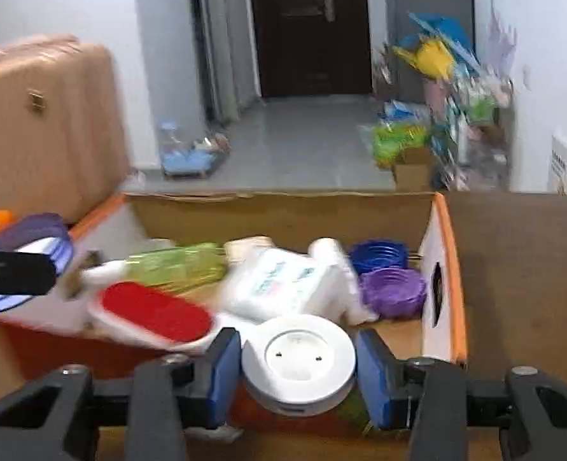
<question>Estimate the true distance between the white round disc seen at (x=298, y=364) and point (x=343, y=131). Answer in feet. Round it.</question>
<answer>11 feet.</answer>
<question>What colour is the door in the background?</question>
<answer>The door is dark brown.</answer>
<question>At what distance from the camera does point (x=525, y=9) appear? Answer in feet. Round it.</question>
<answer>5 feet.</answer>
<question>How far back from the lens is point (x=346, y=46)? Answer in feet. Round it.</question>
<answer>14 feet.</answer>
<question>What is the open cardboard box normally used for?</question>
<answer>Holding and storing things</answer>
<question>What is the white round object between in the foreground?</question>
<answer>The two gripper fingers</answer>
